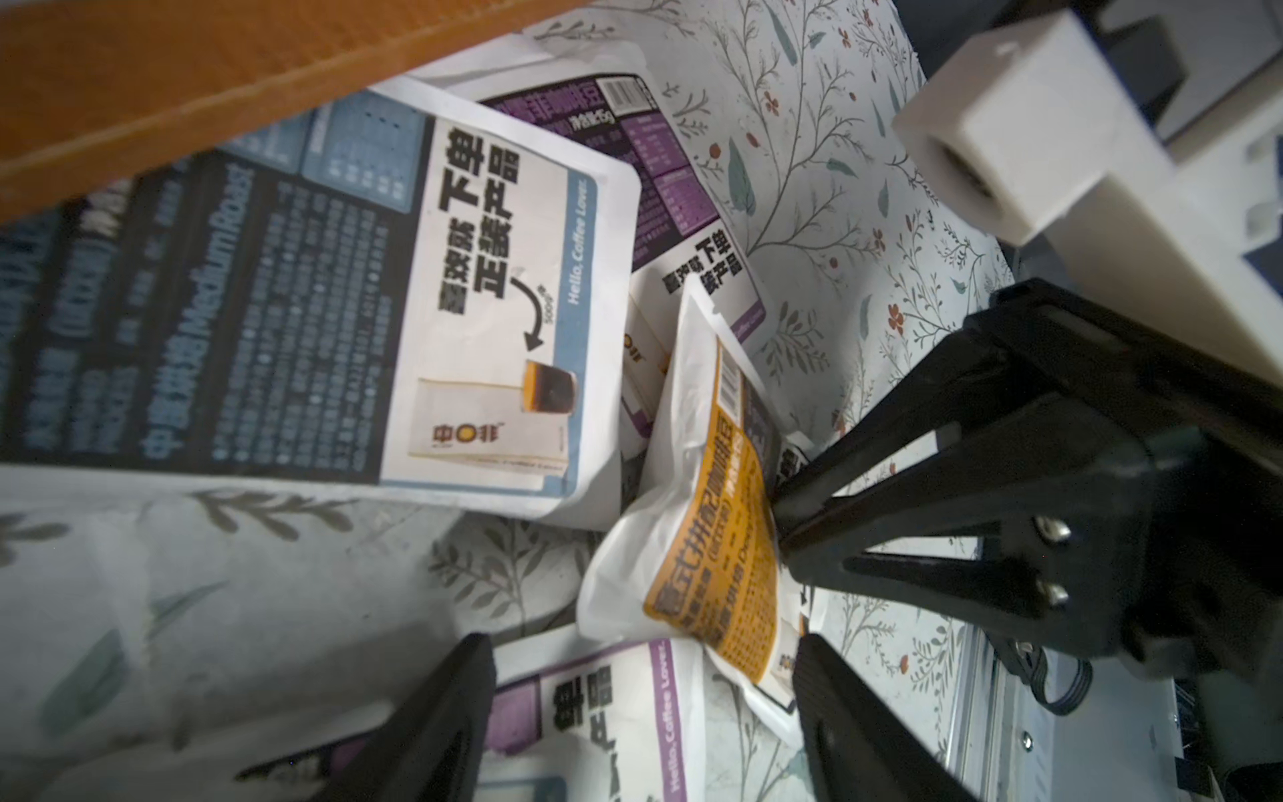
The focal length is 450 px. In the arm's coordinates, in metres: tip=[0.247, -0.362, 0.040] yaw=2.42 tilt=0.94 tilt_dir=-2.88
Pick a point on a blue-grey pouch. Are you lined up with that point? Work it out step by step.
Blue-grey pouch: at (486, 313)
Where the gripper would land if lowered vertically: (609, 644)
Offset right in the picture ≈ -0.035 m
Offset up in the picture ≈ 0.067 m
Picture right, in the arm's axes = (cos(yaw), sin(yaw)) = (cos(2.42), sin(2.42)) = (-0.751, 0.661)
Picture up, in the arm's axes = (-sin(yaw), cos(yaw)) = (-0.661, -0.751)
Move = offset right × picture right + offset up × picture up = -0.035 × (-0.751, 0.661) + 0.067 × (-0.661, -0.751) = (-0.018, -0.073) m
Goal = tip + move = (0.247, -0.362) + (-0.018, -0.073) = (0.229, -0.435) m
Length of the move = √((-0.018)² + (-0.073)²) = 0.075 m
Lined up (within 0.02 m)? 0.075 ≥ 0.02, so no
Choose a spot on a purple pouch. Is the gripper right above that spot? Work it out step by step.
Purple pouch: at (611, 716)
Where the gripper would land if lowered vertically: (609, 644)
Offset right in the picture ≈ 0.011 m
Offset up in the picture ≈ -0.020 m
Picture right, in the arm's axes = (cos(yaw), sin(yaw)) = (cos(2.42), sin(2.42)) = (-0.751, 0.661)
Picture up, in the arm's axes = (-sin(yaw), cos(yaw)) = (-0.661, -0.751)
Move = offset right × picture right + offset up × picture up = 0.011 × (-0.751, 0.661) + (-0.020) × (-0.661, -0.751) = (0.005, 0.022) m
Goal = tip + move = (0.247, -0.362) + (0.005, 0.022) = (0.252, -0.340) m
Length of the move = √(0.005² + 0.022²) = 0.023 m
Lined up (within 0.02 m)? 0.023 ≥ 0.02, so no
